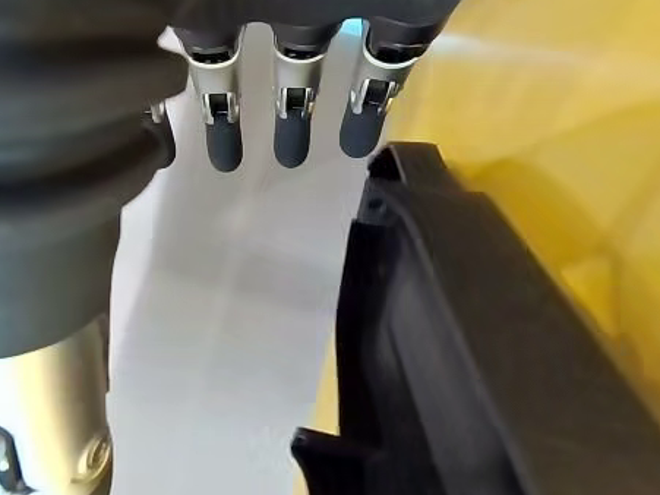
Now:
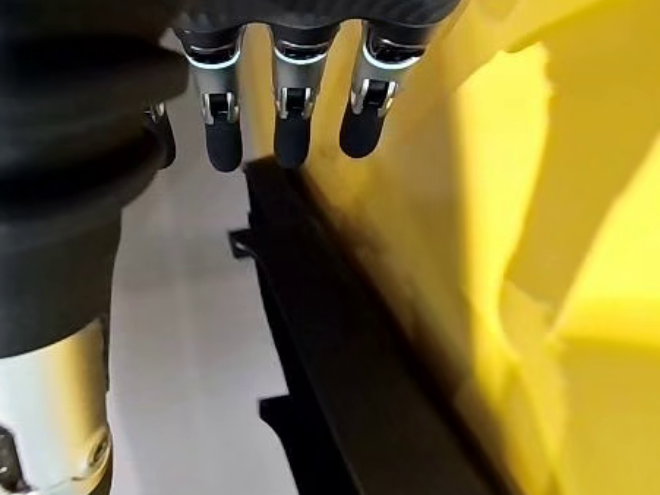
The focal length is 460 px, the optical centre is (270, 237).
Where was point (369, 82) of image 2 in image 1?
on the gripper
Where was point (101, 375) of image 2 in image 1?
on the gripper
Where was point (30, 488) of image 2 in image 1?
on the gripper
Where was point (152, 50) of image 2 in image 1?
on the gripper
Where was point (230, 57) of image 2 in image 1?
on the gripper
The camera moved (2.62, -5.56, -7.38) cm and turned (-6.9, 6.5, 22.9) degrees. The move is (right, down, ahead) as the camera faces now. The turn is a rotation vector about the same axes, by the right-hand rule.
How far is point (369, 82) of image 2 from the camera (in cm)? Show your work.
In image 1: it moves with the camera, so can't triangulate
Depth by eye ≈ 13.9 cm
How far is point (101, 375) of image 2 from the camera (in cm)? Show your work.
In image 1: it moves with the camera, so can't triangulate
Depth by eye ≈ 8.1 cm
